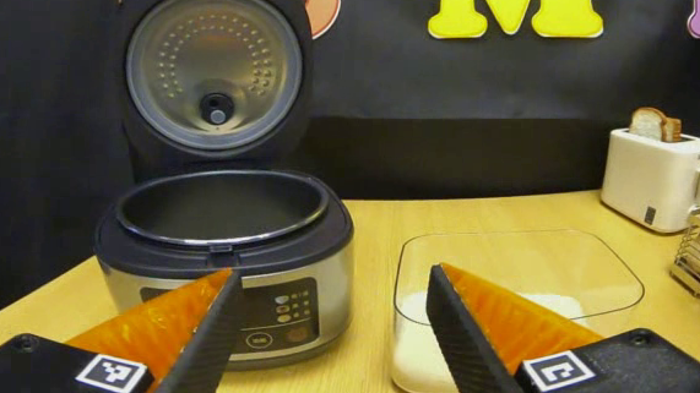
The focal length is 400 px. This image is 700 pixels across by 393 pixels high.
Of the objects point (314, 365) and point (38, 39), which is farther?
point (38, 39)

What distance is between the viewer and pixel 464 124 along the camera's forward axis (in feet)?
2.16

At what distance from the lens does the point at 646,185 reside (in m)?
0.47

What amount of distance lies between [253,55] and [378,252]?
0.33 metres

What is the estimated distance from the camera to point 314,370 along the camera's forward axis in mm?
305

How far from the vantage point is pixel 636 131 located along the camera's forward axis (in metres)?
0.50

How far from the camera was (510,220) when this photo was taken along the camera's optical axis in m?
0.60

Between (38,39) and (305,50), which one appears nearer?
(305,50)

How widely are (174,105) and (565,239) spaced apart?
54.7 centimetres

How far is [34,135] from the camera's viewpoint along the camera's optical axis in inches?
25.29

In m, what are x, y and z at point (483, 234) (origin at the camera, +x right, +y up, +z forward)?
(0.197, -0.071, 0.556)

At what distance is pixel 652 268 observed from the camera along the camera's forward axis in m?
0.37

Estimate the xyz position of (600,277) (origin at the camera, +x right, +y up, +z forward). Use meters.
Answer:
(0.292, -0.127, 0.388)

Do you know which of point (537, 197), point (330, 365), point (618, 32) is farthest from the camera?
point (537, 197)

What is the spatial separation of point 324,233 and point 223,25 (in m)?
0.26

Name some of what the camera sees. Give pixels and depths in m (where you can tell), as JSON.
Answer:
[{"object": "rice cooker", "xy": [226, 257], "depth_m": 0.239}, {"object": "rice container", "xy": [422, 354]}]

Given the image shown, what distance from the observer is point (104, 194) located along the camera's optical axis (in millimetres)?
805

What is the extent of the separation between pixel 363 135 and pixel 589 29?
47.1 cm
